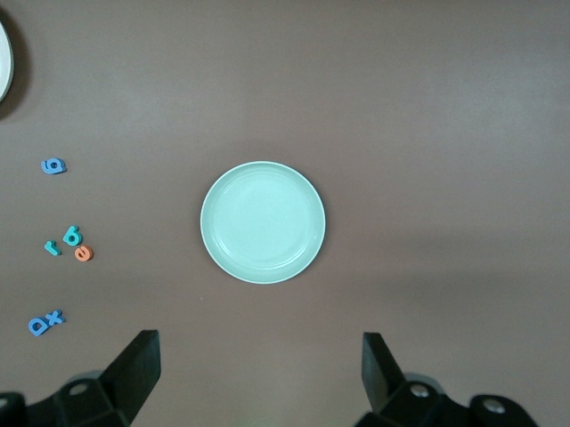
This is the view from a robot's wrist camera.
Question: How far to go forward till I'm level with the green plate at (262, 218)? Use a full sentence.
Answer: Projected onto the approach axis, the distance from the fingertips to the green plate at (262, 218) comes to 40.8 centimetres.

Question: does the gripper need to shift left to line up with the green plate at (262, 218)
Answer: Yes.

